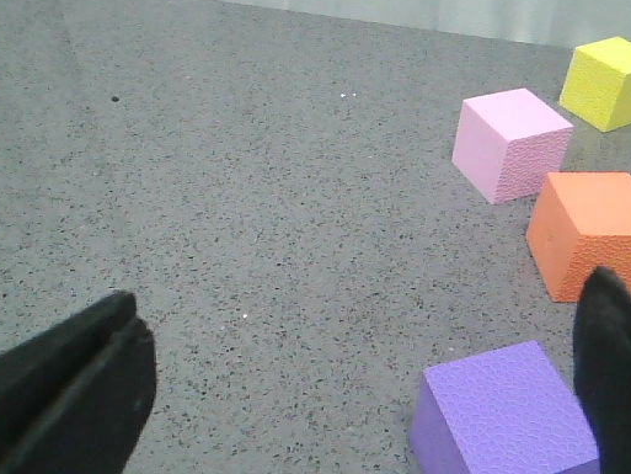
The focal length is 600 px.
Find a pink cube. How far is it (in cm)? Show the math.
Position in the image: (512, 138)
Endpoints: (470, 179), (543, 101)
Size in pixels = √((543 - 470)² + (179 - 101)²) = 107 px
Real size ≈ 8.1 cm
Distance = focal length · real size / size in pixels = 600 · 8.1 / 107 = 45.4 cm
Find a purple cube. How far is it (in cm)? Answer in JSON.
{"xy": [501, 437], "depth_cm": 25.0}
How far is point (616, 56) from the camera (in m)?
0.55
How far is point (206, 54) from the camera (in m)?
0.62
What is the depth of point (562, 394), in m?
0.27
